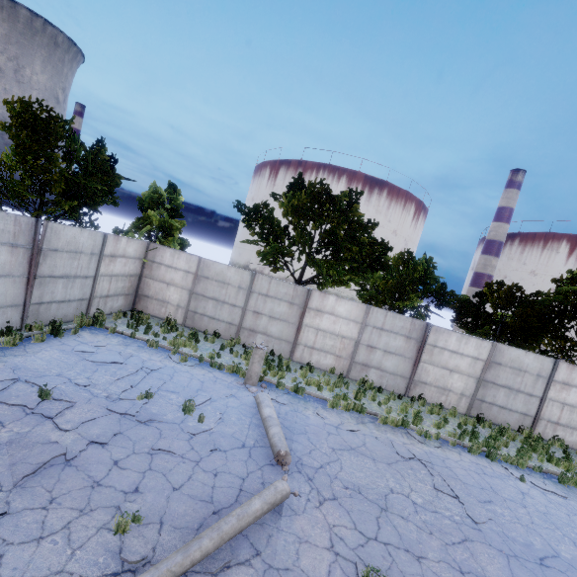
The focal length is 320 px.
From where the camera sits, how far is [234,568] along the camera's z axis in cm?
458

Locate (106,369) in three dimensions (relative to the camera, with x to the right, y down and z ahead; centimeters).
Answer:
(-550, 243, 937)

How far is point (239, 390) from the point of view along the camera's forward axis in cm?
1061

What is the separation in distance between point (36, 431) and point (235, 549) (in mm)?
4495

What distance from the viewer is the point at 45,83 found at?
76.4 m

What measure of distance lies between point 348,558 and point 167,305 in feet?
44.9

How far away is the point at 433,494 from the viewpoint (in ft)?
26.1

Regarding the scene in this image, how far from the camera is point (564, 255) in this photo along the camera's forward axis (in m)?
78.4

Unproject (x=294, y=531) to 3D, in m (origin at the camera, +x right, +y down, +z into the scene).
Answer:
(0.11, 4.30, 5.57)

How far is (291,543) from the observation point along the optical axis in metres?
5.29

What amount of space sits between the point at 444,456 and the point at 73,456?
10.2m

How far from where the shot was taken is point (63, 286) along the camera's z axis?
11.5m

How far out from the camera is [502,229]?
7054 centimetres

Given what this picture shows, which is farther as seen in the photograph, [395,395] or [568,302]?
[568,302]

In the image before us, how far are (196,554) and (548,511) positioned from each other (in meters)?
9.79

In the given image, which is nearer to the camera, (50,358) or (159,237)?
(50,358)

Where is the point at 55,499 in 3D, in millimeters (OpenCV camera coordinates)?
(-3622, 3281, 4795)

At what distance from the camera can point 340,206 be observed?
50.1 ft

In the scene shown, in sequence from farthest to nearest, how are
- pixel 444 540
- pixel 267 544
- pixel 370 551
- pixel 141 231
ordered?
1. pixel 141 231
2. pixel 444 540
3. pixel 370 551
4. pixel 267 544

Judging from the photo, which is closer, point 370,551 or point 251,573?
point 251,573

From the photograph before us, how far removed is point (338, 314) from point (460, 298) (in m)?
8.45

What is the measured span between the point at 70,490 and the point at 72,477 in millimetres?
294

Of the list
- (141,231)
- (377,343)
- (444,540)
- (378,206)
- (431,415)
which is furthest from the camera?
(378,206)
